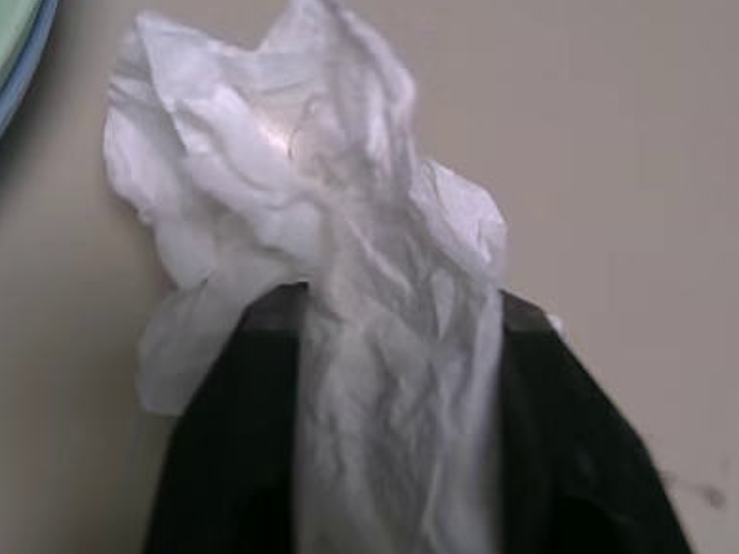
1. Which has more distance from the camera: the point at column 646, row 187 or the point at column 309, row 75? Return JSON.
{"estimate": "point at column 646, row 187"}
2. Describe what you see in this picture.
A crumpled white tissue is between the two black gripper fingers above a plain greyish-beige surface, with the curved edge of a green and blue object at the upper left.
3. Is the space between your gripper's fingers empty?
No, there is something white and crumpled between them.
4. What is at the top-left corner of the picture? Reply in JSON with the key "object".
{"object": "curved edge of something pale green and blue, possibly stacked dishes"}
